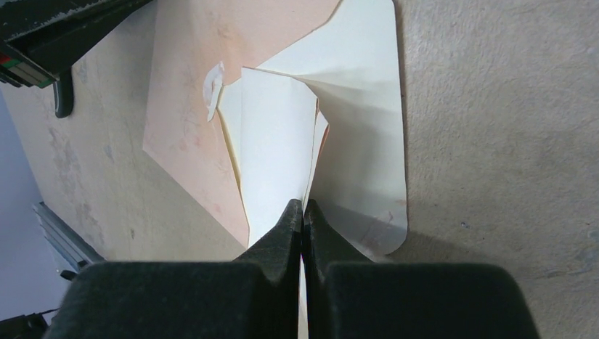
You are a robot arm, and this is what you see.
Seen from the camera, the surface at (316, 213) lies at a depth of 5.2 in.
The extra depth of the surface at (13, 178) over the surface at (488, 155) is 17.5 in.
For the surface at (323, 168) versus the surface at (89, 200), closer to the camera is the surface at (323, 168).
